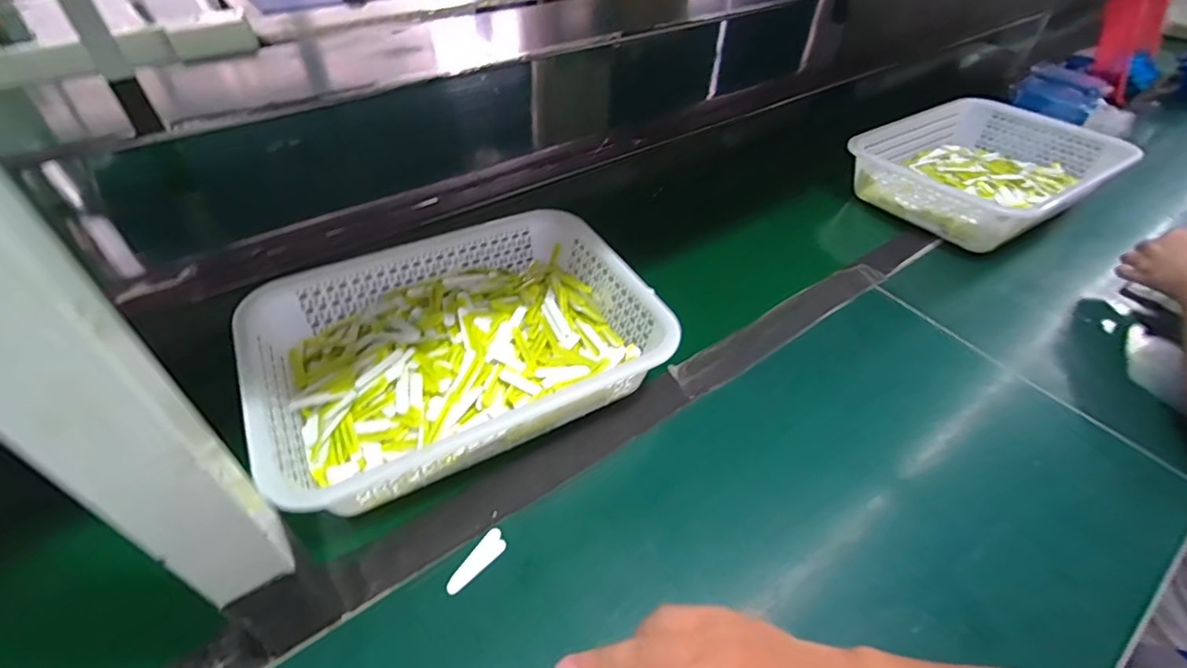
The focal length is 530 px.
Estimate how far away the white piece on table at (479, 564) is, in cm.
40.8
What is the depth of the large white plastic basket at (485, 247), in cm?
52.4
